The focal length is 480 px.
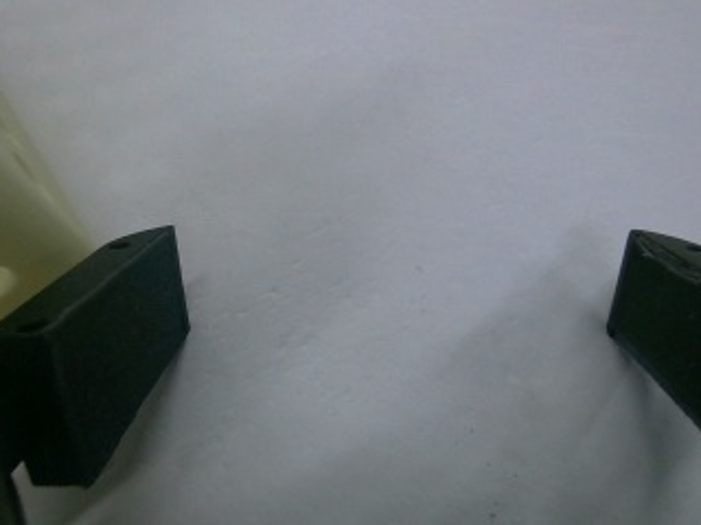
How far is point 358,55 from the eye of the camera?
0.131m

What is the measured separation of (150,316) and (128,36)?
0.096 metres

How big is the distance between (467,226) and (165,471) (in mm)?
79

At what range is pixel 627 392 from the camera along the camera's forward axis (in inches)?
3.62

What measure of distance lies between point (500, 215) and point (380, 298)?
0.035m

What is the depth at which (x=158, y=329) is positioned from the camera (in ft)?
0.269

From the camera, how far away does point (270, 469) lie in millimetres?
88

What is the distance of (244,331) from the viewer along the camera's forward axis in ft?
0.325

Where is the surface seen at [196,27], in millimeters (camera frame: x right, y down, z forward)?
(-44, -67, 136)

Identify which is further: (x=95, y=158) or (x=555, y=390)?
(x=95, y=158)

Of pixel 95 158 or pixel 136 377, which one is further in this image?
pixel 95 158

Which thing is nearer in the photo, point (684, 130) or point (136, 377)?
point (136, 377)

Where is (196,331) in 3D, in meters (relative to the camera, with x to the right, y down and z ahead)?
(-0.032, 0.014, 0.099)

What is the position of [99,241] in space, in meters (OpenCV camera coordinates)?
(-0.056, -0.005, 0.108)

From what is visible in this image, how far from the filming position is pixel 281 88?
0.127 meters

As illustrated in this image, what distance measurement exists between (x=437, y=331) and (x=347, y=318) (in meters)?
0.019

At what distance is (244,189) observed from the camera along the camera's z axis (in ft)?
0.373

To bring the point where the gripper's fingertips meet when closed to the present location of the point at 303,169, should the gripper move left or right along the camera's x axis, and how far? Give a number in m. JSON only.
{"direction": "left", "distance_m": 0.020}

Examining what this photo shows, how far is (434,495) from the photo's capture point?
8.5 cm

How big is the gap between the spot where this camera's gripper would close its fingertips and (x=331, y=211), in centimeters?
1.5

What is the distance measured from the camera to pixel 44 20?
138 millimetres

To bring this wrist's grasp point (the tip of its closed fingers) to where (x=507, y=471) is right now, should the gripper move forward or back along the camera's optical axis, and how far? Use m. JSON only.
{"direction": "back", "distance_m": 0.021}

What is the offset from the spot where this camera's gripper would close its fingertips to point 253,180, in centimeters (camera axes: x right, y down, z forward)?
(-3.2, -1.5, 0.7)

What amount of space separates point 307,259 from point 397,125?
43mm

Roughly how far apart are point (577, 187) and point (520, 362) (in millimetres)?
47
